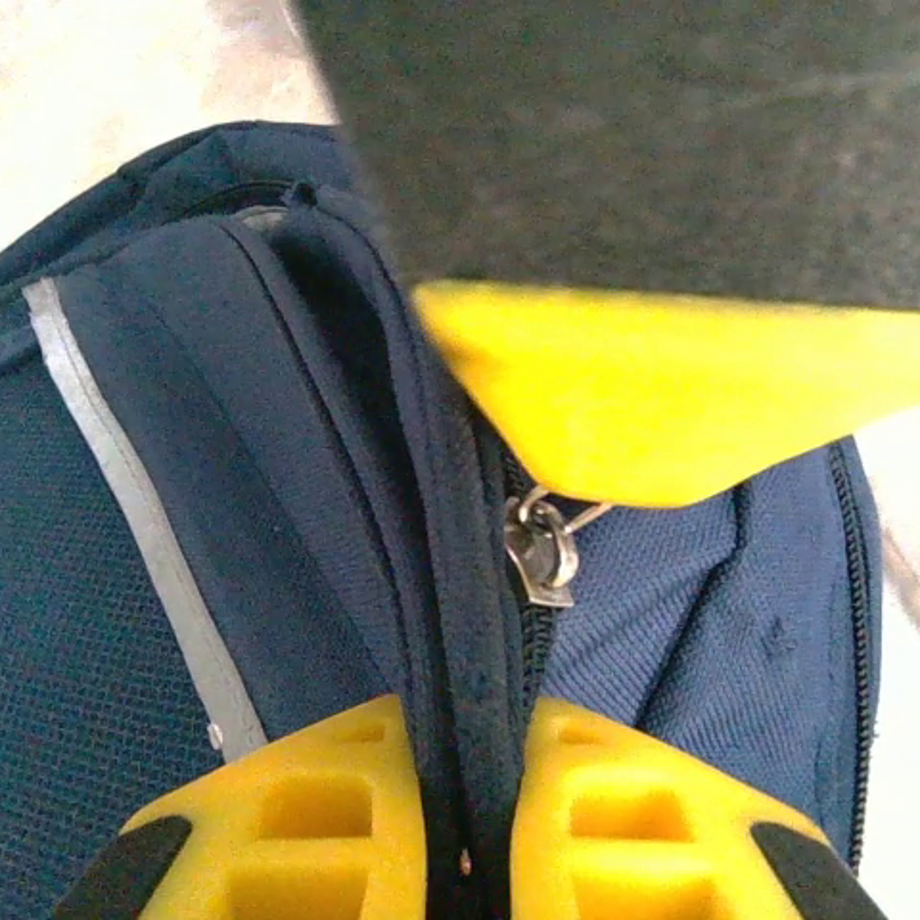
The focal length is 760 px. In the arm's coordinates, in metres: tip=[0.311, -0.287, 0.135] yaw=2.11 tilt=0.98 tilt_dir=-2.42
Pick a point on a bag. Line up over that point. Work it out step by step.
Bag: at (188, 489)
Where the gripper would land: (469, 741)
Offset right in the image ~ -0.060 m
Offset up in the image ~ 0.050 m
Image right, in the arm's axes = (cos(yaw), sin(yaw)) = (cos(2.11), sin(2.11)) = (-0.513, 0.858)
Image up, in the arm's axes = (-sin(yaw), cos(yaw)) = (-0.858, -0.513)
Move = offset right * image right + offset up * image up = -0.060 * (-0.513, 0.858) + 0.050 * (-0.858, -0.513) = (-0.012, -0.077) m
Goal = tip + move = (0.311, -0.287) + (-0.012, -0.077) = (0.299, -0.364) m
Length of the move = sqrt((-0.012)**2 + (-0.077)**2) = 0.078 m
Already lined up (within 0.02 m)? 0.078 >= 0.02, so no
